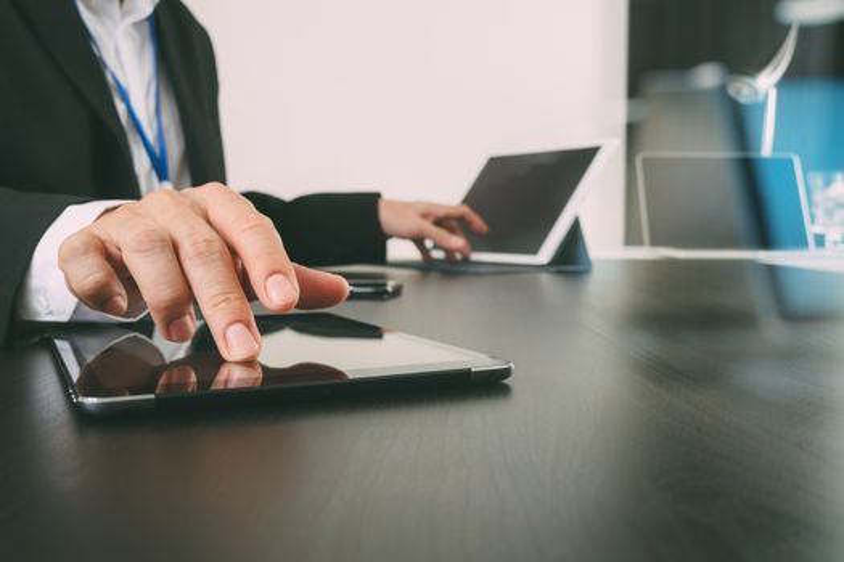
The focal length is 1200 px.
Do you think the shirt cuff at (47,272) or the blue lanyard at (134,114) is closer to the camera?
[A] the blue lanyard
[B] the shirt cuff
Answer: B
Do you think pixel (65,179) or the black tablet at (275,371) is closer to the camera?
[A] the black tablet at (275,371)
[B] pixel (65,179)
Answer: A
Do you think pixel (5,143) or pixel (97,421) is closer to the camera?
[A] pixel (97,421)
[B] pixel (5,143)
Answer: A
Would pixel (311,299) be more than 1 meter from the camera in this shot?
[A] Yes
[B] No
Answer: B
